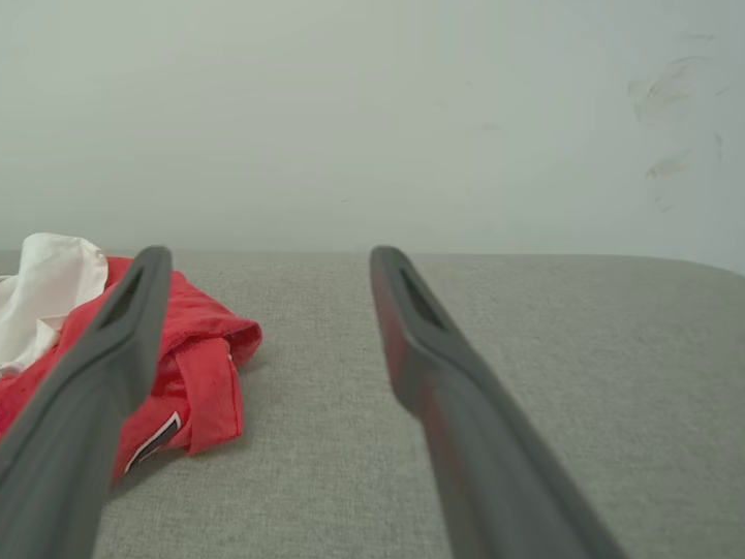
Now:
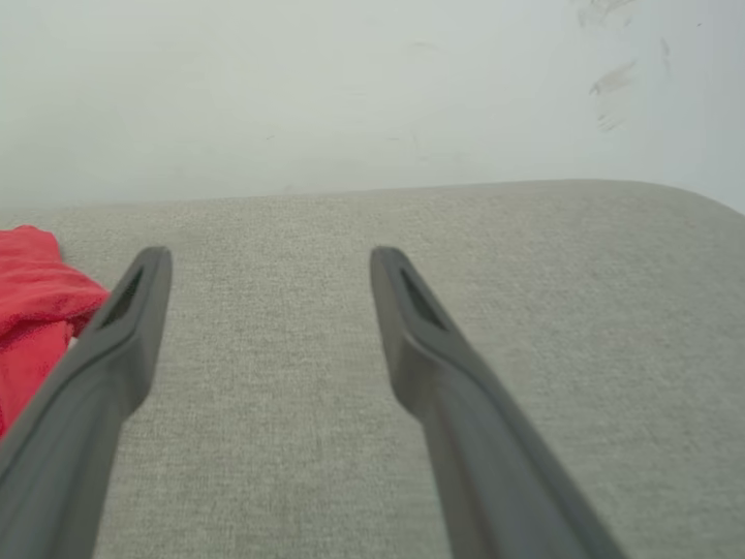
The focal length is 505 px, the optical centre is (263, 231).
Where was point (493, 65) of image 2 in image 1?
[554, 148]
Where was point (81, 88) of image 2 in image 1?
[189, 150]
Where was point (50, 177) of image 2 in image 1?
[152, 222]
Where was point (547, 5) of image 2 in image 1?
[605, 99]
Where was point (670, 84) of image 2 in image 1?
[722, 172]
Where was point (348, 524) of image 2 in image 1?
[437, 506]
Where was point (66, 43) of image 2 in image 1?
[182, 113]
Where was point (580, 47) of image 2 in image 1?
[636, 135]
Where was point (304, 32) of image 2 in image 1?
[385, 113]
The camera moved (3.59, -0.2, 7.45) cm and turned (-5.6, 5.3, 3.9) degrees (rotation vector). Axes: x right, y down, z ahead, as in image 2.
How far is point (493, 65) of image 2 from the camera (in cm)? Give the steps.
In image 1: (554, 148)
Lens distortion: small
Corrected for the turn = (554, 148) rotated by (5.6, -5.3, -3.9) degrees = (493, 84)
Disparity in y = 84 - 65 = 19 px
Pixels from centre = 84 - 231 = -147 px
Depth = (focal length * move down - pixels from centre * move ahead) / disparity = (505 * (-0.2) - (-147) * 7.45) / 19 = (-101 - (-1095.15)) / 19 = 994.15 / 19 = 52.3 cm
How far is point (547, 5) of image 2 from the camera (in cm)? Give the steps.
In image 1: (605, 99)
Lens distortion: small
Corrected for the turn = (605, 99) rotated by (5.6, -5.3, -3.9) degrees = (539, 33)
Disparity in y = 33 - 5 = 28 px
Pixels from centre = 33 - 231 = -198 px
Depth = (focal length * move down - pixels from centre * move ahead) / disparity = (505 * (-0.2) - (-198) * 7.45) / 28 = (-101 - (-1475.1)) / 28 = 1374.1 / 28 = 49.1 cm
